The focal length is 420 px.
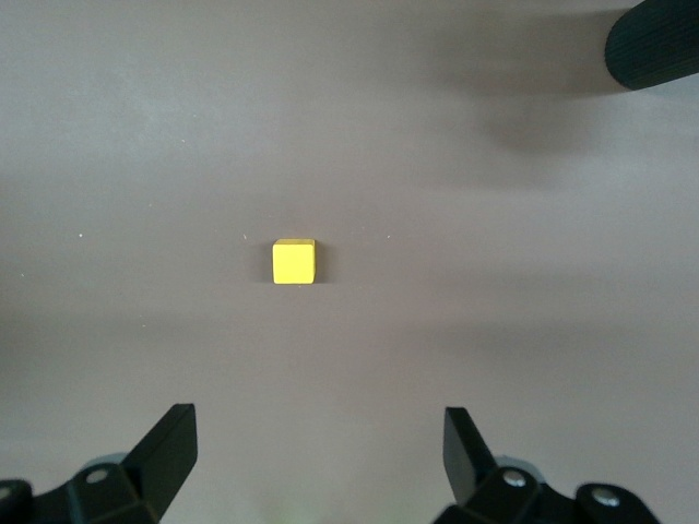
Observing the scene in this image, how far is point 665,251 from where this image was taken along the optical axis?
1.861 ft

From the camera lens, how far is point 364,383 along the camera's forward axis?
1.987 ft

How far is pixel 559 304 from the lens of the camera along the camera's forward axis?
582 mm

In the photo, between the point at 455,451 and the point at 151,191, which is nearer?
the point at 455,451

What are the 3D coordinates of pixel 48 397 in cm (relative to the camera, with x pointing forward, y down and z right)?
(61.1, 19.6, -44.3)

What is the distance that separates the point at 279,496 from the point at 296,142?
20.63 inches

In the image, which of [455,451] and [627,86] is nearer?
[455,451]

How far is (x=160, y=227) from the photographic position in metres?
0.561

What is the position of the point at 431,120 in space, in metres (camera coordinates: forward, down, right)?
(0.534, -0.181, 0.101)

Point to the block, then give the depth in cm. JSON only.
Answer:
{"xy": [293, 263], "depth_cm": 51.8}

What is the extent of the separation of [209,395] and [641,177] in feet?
2.177

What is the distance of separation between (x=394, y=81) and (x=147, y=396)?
0.554m

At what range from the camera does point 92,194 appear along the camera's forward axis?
21.75 inches

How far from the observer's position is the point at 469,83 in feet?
1.723

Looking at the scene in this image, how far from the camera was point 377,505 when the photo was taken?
0.647 metres

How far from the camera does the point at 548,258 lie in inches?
22.41

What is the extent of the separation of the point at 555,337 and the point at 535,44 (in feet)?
1.271

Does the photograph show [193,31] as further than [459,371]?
No
